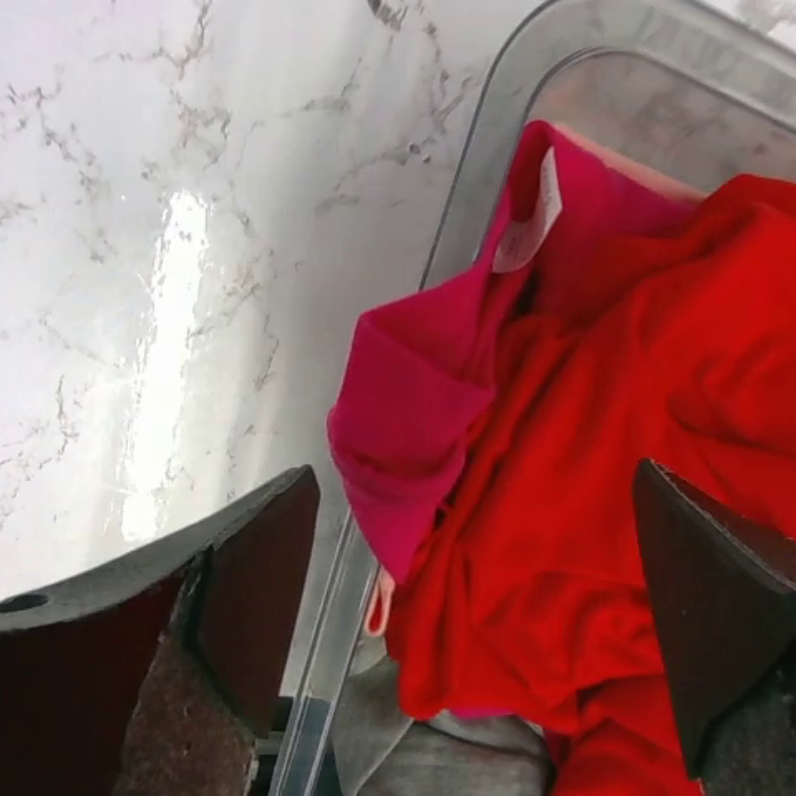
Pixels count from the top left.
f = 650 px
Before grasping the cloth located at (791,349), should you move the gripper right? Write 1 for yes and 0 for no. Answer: 1
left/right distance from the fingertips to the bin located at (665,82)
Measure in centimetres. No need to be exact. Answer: Should be 5 cm right.
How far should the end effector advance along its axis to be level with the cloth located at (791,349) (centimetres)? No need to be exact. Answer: About 6 cm, forward only.
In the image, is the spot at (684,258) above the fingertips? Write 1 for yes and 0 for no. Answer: 1.
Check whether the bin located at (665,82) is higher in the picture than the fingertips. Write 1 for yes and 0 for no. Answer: 1.
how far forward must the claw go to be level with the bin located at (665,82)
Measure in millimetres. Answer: The bin located at (665,82) is 100 mm ahead.
